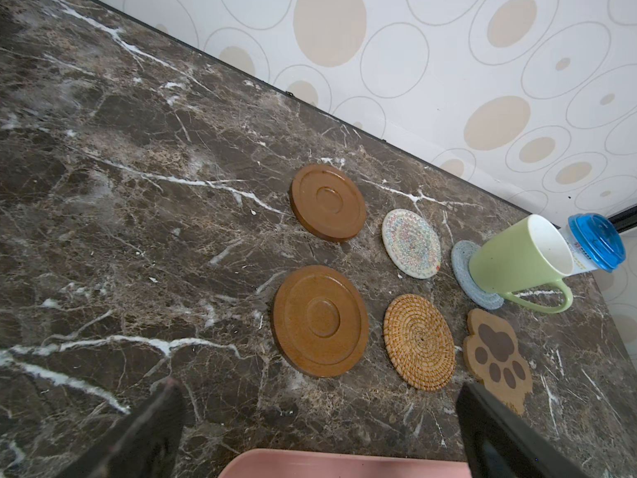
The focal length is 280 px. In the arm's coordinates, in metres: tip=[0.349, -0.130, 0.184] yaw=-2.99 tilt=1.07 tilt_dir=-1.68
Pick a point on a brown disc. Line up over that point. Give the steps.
Brown disc: pixel (320, 319)
Where the gripper would land: (229, 417)
Offset right in the picture ≈ 0.079 m
Offset up in the picture ≈ 0.083 m
Picture right, in the arm's axes = (cos(yaw), sin(yaw)) = (cos(-2.99), sin(-2.99)) = (-0.989, -0.151)
Picture up, in the arm's axes = (-sin(yaw), cos(yaw)) = (0.151, -0.989)
Move = offset right × picture right + offset up × picture up = 0.079 × (-0.989, -0.151) + 0.083 × (0.151, -0.989) = (-0.066, -0.094) m
Target = tip + move = (0.349, -0.130) + (-0.066, -0.094) = (0.283, -0.224) m
Length of the move = √((-0.066)² + (-0.094)²) = 0.115 m
Lined up before the move (within 0.02 m)? 0.115 ≥ 0.02, so no
